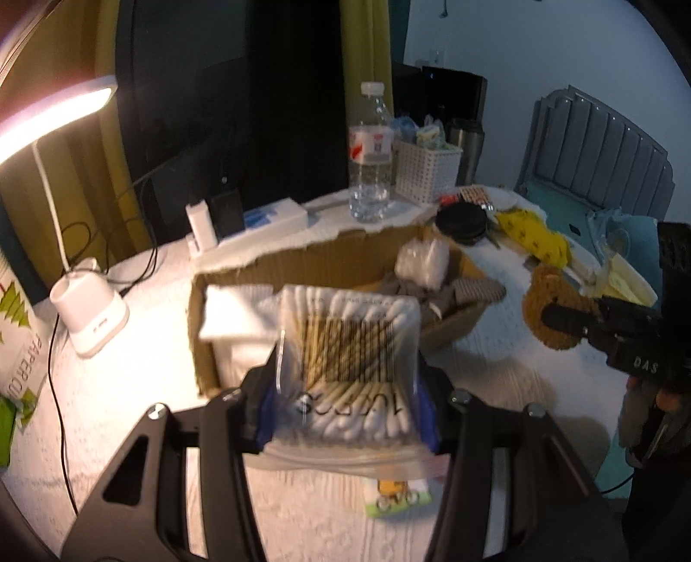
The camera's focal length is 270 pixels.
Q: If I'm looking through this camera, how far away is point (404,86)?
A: 1270 mm.
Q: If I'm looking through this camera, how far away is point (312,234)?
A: 400 mm.
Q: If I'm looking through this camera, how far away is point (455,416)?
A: 70 mm.
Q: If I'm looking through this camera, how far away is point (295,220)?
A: 394 mm.
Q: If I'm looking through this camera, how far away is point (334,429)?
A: 82 mm.
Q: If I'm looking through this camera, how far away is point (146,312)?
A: 269 mm.
